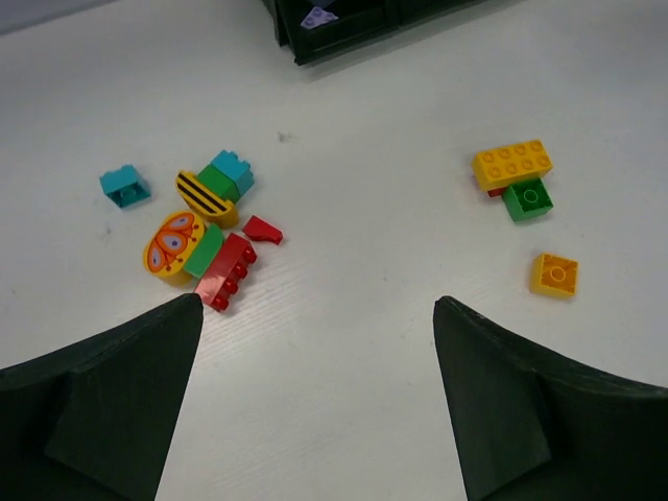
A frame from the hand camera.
Operator: If the green brick @ (527,200) is going to bump into the green lego @ (205,253) by moving sideways, it has to move which way in the picture, left or right?
Robot: Left.
Operator: If a finger tracing straight across the picture must touch the green brick @ (527,200) before the green lego @ (205,253), does it start from the left or right?
Robot: Right.
